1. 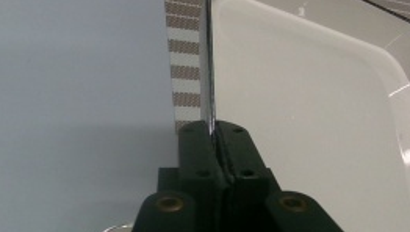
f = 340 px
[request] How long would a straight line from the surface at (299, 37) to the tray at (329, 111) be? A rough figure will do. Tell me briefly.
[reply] About 2 in.
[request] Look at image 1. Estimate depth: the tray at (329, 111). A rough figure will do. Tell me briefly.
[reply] Around 9 in.
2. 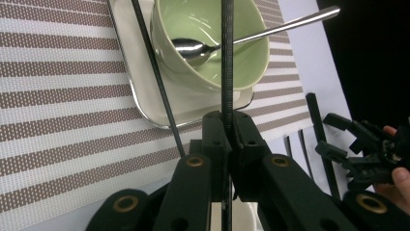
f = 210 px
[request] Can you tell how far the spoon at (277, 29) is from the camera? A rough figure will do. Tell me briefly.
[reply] Roughly 9 in.
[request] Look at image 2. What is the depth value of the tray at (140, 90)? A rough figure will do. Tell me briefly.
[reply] About 8 in from the camera.
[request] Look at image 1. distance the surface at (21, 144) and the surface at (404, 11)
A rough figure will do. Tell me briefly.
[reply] Looks like 17 in.
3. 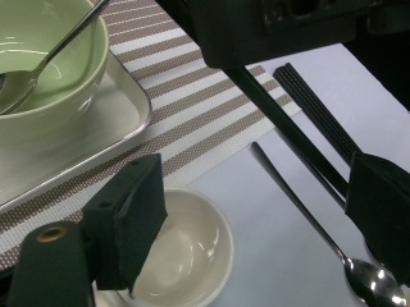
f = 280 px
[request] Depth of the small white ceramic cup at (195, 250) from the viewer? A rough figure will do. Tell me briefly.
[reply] Looks like 8 in.
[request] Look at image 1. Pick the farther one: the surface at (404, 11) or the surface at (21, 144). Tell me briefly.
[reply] The surface at (404, 11), by depth.
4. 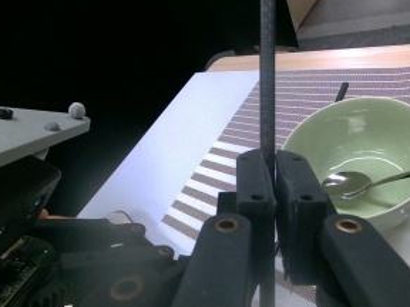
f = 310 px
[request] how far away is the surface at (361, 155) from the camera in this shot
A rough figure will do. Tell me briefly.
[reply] Maybe 11 in.
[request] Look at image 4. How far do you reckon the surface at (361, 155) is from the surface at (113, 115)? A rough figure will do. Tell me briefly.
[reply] About 36 in.
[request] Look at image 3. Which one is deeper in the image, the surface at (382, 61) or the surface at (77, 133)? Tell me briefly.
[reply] That's the surface at (382, 61).
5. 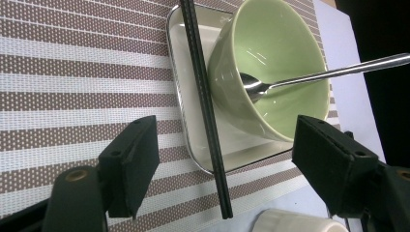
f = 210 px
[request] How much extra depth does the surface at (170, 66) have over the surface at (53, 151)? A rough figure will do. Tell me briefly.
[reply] Estimated 2 in.
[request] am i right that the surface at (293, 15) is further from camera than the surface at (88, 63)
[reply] Yep
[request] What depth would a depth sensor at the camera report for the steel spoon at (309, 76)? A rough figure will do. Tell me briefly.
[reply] Its depth is about 8 in.
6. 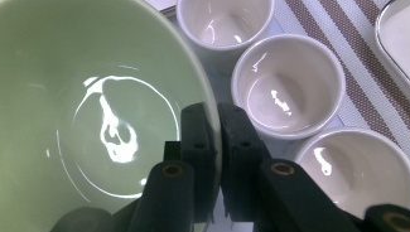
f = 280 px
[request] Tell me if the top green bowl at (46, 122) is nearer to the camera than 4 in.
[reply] Nope
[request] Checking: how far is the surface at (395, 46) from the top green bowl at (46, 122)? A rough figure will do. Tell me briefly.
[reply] Approximately 10 in.
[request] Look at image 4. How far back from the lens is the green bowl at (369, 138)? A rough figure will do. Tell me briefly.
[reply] It's 10 in away.
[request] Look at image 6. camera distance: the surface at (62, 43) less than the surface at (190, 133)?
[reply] Nope
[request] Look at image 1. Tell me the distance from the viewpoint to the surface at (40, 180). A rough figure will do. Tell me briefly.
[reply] Roughly 8 in.
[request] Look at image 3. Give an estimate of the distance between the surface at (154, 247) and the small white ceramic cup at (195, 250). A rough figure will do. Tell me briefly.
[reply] About 1 in apart.
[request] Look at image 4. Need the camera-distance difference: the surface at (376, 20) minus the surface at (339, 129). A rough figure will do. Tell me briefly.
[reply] Estimated 45 in.
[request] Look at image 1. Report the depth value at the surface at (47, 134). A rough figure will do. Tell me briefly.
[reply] I'd say 8 in.
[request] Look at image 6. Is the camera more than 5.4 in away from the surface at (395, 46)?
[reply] Yep
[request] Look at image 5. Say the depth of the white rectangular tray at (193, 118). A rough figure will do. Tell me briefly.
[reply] 7 in, roughly.
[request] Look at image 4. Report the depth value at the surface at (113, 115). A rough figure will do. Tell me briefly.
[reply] About 42 in from the camera.
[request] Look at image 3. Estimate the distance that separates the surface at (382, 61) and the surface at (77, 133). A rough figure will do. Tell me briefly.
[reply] roughly 17 in
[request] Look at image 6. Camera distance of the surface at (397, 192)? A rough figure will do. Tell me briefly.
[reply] I'd estimate 6 in.
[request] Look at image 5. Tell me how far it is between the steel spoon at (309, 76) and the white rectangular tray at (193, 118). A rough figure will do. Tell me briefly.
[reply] The distance is about 5 in.
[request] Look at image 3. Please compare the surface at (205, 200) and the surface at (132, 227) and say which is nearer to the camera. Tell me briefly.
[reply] The surface at (132, 227), by the look of it.
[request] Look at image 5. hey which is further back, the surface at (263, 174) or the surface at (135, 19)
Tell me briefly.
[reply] It would be the surface at (263, 174).
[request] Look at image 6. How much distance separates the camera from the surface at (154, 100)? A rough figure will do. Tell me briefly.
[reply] Close to 6 in.
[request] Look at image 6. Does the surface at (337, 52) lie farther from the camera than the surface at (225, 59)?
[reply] Yep
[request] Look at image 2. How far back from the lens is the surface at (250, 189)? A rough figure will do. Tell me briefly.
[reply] It's about 3 in away.
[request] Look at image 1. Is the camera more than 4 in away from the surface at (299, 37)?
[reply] Yep
